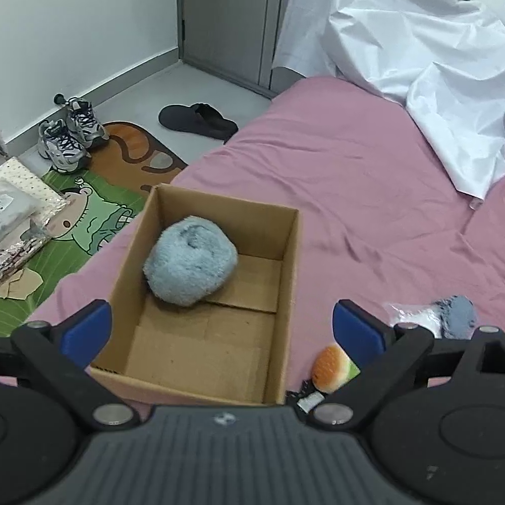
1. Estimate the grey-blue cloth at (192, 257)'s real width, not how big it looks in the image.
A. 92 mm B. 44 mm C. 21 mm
A
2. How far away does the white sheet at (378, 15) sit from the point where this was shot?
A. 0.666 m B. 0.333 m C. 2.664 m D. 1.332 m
A
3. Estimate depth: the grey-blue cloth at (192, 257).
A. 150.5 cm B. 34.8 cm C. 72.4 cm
B
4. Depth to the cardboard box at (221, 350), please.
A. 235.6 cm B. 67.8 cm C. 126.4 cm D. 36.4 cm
D
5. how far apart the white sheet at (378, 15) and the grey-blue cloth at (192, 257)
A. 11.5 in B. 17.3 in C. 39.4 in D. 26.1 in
D
